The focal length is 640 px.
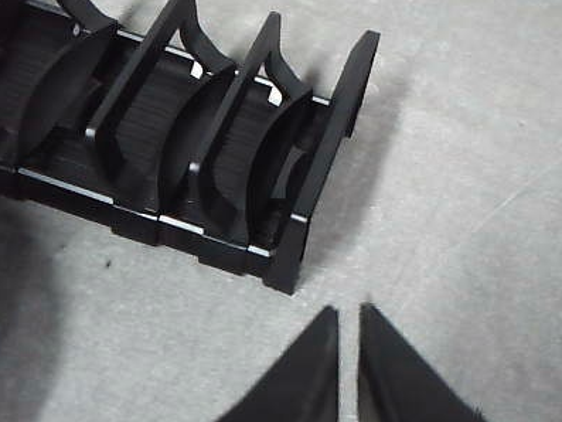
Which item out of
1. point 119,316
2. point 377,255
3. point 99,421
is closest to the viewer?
point 99,421

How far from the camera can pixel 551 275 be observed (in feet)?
1.12

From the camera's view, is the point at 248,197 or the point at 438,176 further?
the point at 438,176

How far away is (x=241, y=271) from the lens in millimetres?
330

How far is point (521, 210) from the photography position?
1.185ft

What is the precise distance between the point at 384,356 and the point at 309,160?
199mm

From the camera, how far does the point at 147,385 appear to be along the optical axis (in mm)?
305

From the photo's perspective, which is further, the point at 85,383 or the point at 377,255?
the point at 377,255

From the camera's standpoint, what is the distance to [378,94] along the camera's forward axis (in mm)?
396

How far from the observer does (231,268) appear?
0.33 meters

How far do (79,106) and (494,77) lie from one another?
258 millimetres

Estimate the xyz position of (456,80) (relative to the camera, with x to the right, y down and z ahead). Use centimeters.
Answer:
(11.5, -8.6, 40.6)

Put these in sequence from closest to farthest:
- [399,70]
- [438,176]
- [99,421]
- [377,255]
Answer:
[99,421] < [377,255] < [438,176] < [399,70]

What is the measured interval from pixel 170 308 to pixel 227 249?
1.54 inches

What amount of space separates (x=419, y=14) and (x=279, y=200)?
18.9 centimetres

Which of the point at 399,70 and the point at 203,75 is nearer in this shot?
the point at 203,75

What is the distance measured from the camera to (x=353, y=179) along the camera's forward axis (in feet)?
1.20

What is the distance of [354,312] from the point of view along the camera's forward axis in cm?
32.6

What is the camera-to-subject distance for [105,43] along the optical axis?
0.37m

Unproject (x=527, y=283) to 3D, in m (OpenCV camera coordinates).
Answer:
(0.134, 0.040, 0.339)

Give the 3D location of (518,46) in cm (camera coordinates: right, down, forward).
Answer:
(16.5, -11.5, 42.5)

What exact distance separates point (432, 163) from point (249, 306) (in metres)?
0.14

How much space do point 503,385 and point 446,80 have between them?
196 mm
